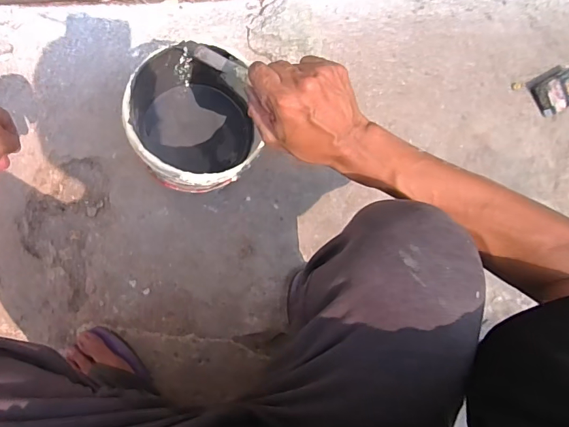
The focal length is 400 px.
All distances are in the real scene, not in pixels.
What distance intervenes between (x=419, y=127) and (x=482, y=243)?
0.398m

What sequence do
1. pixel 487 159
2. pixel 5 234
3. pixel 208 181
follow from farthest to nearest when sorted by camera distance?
1. pixel 487 159
2. pixel 5 234
3. pixel 208 181

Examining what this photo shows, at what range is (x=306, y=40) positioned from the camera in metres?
0.655

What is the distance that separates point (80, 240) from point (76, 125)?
0.604 ft

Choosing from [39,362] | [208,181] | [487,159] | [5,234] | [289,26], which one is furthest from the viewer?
[487,159]

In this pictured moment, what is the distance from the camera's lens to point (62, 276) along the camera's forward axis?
591 mm

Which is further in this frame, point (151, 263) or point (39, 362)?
point (151, 263)

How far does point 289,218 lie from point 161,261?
0.221 meters

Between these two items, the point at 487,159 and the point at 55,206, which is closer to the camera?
the point at 55,206

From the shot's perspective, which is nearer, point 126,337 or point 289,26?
point 126,337

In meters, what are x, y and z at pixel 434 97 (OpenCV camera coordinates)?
(0.256, -0.203, 0.747)

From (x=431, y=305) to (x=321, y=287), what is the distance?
8.1 centimetres

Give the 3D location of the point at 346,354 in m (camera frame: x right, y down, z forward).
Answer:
(0.045, 0.106, 0.315)

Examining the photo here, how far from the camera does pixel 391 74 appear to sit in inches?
28.62

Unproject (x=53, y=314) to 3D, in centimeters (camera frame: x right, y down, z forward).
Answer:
(-35.3, 15.4, 57.4)

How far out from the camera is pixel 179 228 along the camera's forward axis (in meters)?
0.633

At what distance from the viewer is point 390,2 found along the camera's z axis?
0.732 metres

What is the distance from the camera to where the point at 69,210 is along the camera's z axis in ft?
1.997

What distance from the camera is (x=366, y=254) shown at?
289mm

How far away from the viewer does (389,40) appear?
2.402ft

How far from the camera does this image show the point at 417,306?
0.277m

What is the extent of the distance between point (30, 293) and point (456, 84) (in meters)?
0.790

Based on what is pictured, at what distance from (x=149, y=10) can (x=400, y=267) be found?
0.595 m
